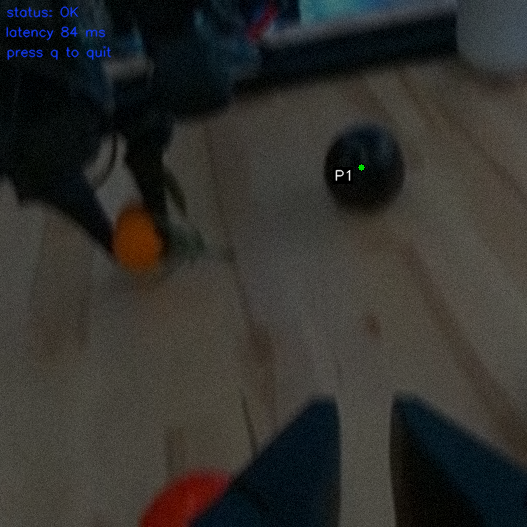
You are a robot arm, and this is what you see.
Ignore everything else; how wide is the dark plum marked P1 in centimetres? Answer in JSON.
{"estimate_cm": 5.6}
